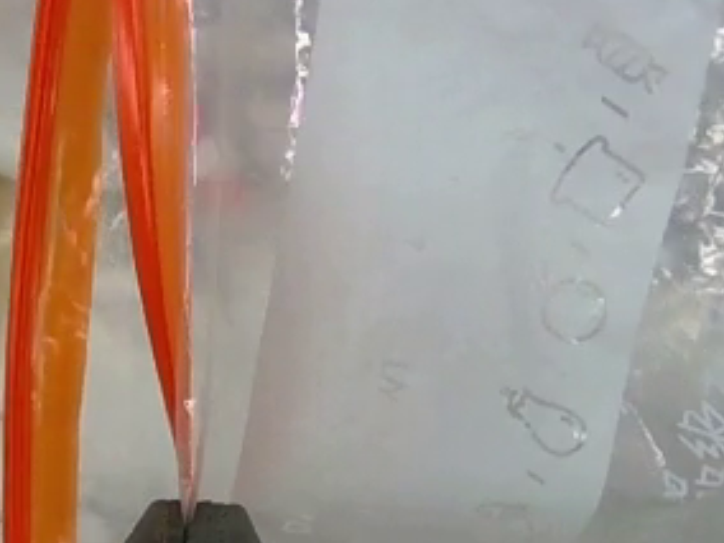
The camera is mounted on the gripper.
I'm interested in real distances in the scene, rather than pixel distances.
A straight line from the spot at pixel column 281, row 14 to the spot at pixel column 699, row 368 would be 8 inches long.
The spot at pixel column 679, row 511 sits 12 inches from the camera.
The distance between the lens and the spot at pixel column 281, row 14 is 15 inches.
Measured in 3D, the distance from the spot at pixel column 679, row 511 to the spot at pixel column 679, row 215 is 3 inches.
The estimated distance from the spot at pixel column 251, row 26 to the spot at pixel column 651, row 539 is 9 inches.
